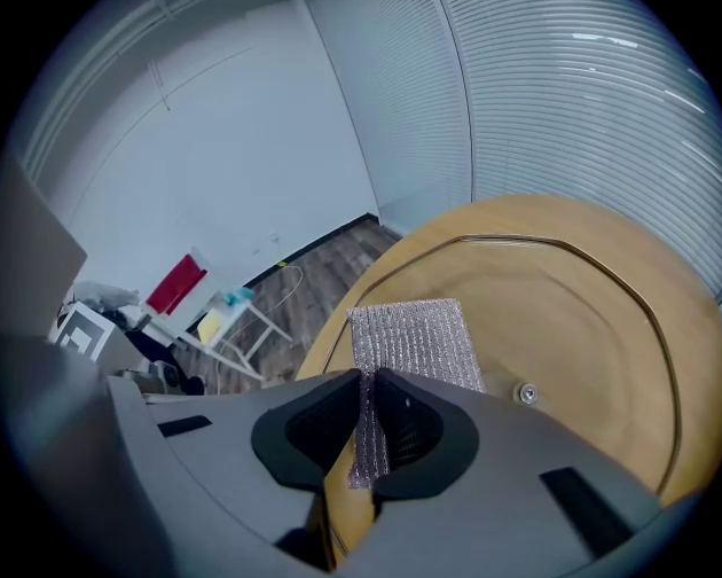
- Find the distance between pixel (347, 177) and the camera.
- 1.482 metres.
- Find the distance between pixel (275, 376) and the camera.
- 1.010 metres.
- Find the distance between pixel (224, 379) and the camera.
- 1.123 metres.
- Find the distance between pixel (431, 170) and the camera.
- 0.803 metres.
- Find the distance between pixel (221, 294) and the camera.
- 0.843 metres.
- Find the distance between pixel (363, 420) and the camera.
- 0.099 metres.
